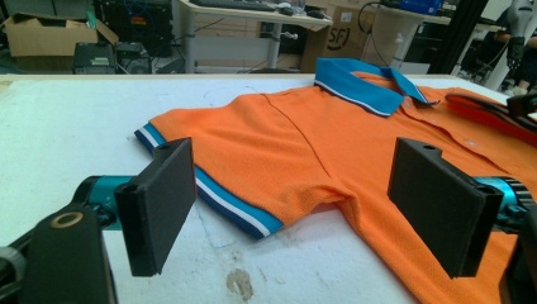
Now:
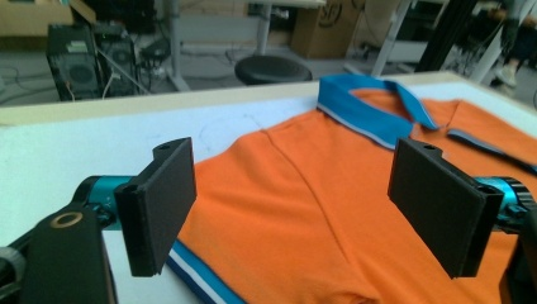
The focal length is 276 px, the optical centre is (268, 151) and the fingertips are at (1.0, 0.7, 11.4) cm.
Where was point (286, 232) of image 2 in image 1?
[276, 158]
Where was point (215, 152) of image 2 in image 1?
[217, 106]
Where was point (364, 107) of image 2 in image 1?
[357, 81]
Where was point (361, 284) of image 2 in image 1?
[340, 186]
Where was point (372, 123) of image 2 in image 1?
[365, 94]
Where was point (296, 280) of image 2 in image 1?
[281, 186]
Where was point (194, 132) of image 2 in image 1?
[199, 94]
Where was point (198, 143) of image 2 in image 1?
[202, 101]
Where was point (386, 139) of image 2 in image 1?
[378, 108]
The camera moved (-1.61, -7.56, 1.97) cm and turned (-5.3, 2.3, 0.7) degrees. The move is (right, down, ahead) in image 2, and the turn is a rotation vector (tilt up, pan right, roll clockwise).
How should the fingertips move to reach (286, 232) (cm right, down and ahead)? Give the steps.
Same point in image 1: (276, 158)
Lens distortion: small
With the camera's turn undone = (276, 158) rotated by (5.3, -2.3, -0.7) degrees = (265, 132)
Shift in y = 132 - 232 = -100 px
Pixels from centre = 132 - 151 = -19 px
Depth = (focal length × move down - pixels from centre × move ahead) / shift = (276 × (-7.56) - (-19) × 1.97) / (-100) = (-2086.56 - (-37.43)) / (-100) = -2049.13 / (-100) = 20.5 cm
Right of the camera = (x - centre x) × depth / focal length = (286 - 268) × 20.5 / 276 = 1.3 cm
Down from the camera = (y - centre y) × depth / focal length = (232 - 151) × 20.5 / 276 = 6.0 cm
Offset = (right, down, depth) - fingertips = (1.3, 6.0, 20.5) - (1.0, 0.7, 11.4) = (0.3, 5.3, 9.1) cm
Between the fingers? no
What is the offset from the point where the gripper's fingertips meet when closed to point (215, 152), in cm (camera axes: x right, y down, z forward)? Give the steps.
Same point in image 1: (217, 106)
Lens distortion: small
With the camera's turn undone = (217, 106) rotated by (5.3, -2.3, -0.7) degrees = (204, 80)
Shift in y = 80 - 152 = -72 px
Pixels from centre = 80 - 151 = -71 px
Depth = (focal length × move down - pixels from centre × move ahead) / shift = (276 × (-7.56) - (-71) × 1.97) / (-72) = (-2086.56 - (-139.87)) / (-72) = -1946.69 / (-72) = 27.0 cm
Right of the camera = (x - centre x) × depth / focal length = (215 - 268) × 27.0 / 276 = -5.2 cm
Down from the camera = (y - centre y) × depth / focal length = (152 - 151) × 27.0 / 276 = 0.1 cm
Offset = (right, down, depth) - fingertips = (-5.2, 0.1, 27.0) - (1.0, 0.7, 11.4) = (-6.2, -0.6, 15.6) cm
Between the fingers? no
